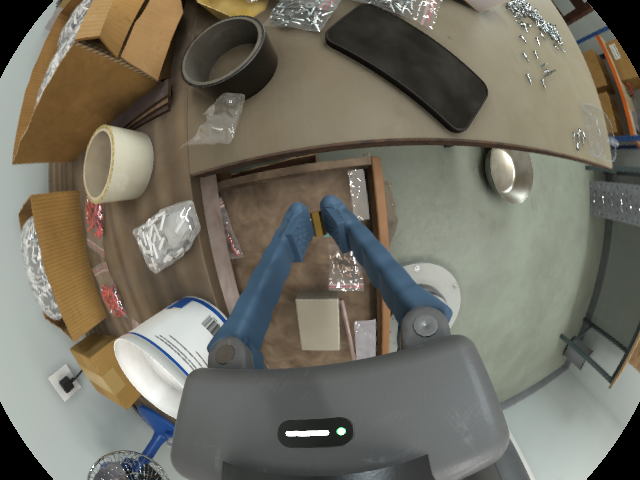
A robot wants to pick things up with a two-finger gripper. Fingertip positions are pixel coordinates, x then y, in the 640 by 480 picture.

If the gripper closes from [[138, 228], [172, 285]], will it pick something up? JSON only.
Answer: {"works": false, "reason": "blocked"}

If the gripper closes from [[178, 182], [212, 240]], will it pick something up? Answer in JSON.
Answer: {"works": false, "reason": "slips"}

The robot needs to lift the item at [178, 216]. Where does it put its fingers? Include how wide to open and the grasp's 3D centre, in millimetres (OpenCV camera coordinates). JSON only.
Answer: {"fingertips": [[156, 205], [181, 265]], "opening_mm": 74, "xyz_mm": [-167, -5, 197]}

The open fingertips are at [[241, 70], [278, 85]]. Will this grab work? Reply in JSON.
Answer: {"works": true}

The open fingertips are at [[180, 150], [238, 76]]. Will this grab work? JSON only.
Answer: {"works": false, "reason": "slips"}

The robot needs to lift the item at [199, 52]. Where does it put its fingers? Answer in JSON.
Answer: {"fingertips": [[217, 110], [282, 41]]}

